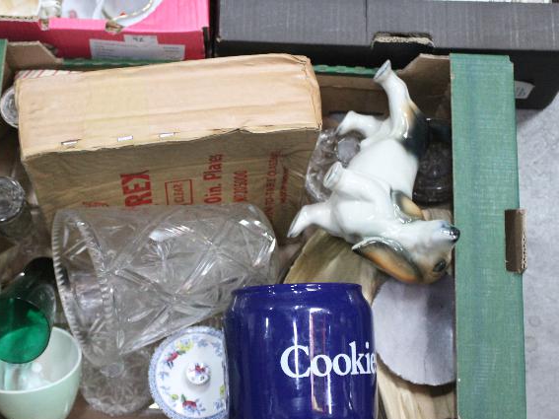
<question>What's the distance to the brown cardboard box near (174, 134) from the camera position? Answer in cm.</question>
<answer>Around 105.6 centimeters.</answer>
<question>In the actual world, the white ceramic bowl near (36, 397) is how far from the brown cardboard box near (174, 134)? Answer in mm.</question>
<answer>Around 278 millimeters.</answer>
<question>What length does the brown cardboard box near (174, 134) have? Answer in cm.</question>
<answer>Around 27.1 centimeters.</answer>
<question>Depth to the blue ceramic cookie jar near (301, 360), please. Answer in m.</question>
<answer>Around 1.004 meters.</answer>
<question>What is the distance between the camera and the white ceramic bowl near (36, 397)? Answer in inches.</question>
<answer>Around 43.5 inches.</answer>
